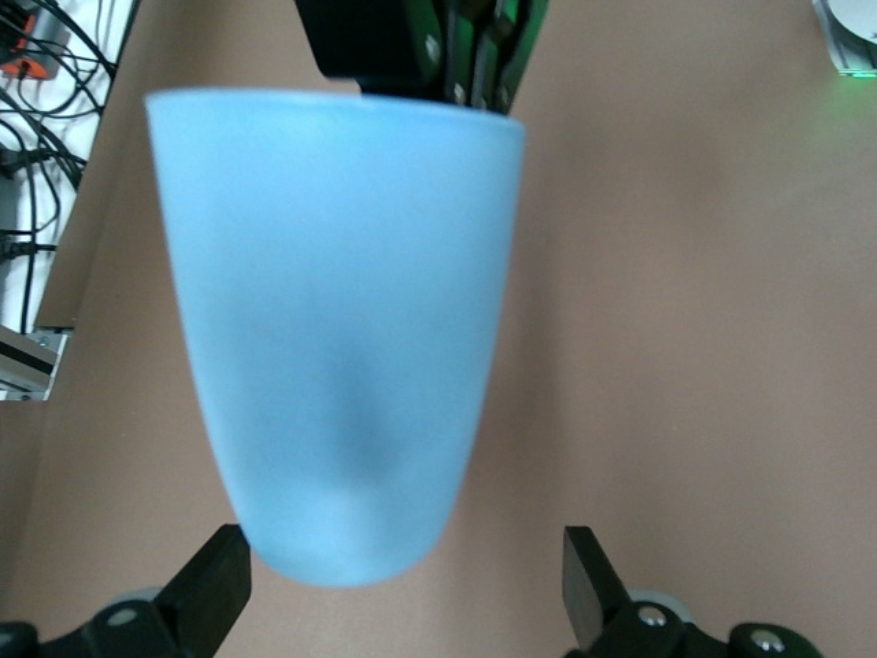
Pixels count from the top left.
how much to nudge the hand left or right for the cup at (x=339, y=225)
left: 1.2 centimetres
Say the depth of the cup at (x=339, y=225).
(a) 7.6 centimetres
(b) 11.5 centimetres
(b)
